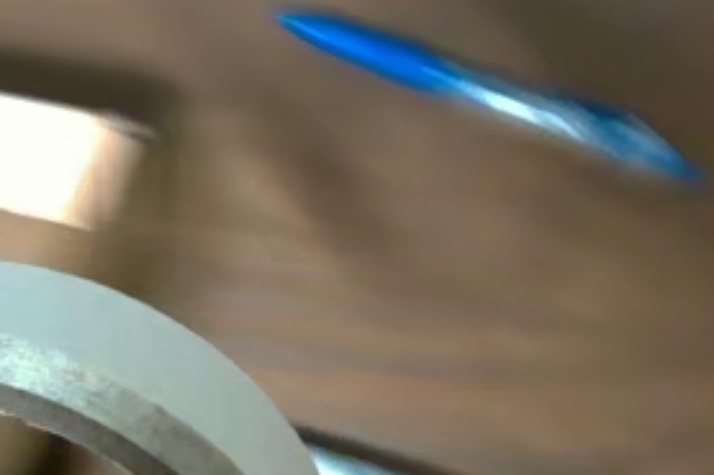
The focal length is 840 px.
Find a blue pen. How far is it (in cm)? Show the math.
Pixel: (602, 129)
Edge pixels: (284, 14), (687, 161)
Size in the image = √((687 − 284)² + (161 − 14)²) = 429 px
Actual size ≈ 14.3 cm
Distance = focal length × actual size ÷ size in the image = 840 × 14.3 ÷ 429 = 28.0 cm
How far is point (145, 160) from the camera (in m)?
0.283
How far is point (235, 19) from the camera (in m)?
0.284
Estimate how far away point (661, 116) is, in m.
0.276
